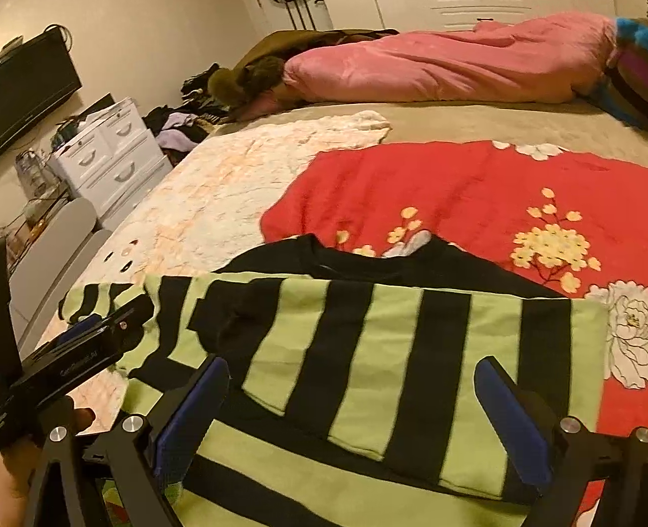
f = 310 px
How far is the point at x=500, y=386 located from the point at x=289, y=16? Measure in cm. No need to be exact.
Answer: 345
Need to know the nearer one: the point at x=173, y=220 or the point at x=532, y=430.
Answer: point at x=532, y=430
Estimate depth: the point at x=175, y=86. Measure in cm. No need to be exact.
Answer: 182
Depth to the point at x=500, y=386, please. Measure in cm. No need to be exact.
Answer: 8
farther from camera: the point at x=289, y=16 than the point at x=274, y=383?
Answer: Yes.
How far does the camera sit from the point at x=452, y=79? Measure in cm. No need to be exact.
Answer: 55
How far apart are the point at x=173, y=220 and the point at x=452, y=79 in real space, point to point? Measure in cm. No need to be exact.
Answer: 66
